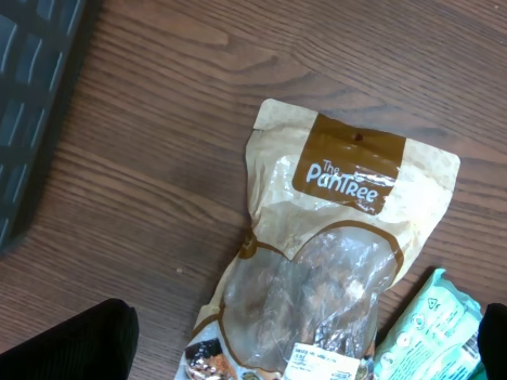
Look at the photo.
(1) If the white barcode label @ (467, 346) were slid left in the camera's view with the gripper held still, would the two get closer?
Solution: yes
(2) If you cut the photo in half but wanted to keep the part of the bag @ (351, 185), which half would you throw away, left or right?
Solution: left
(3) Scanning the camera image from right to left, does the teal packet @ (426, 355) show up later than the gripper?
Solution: no
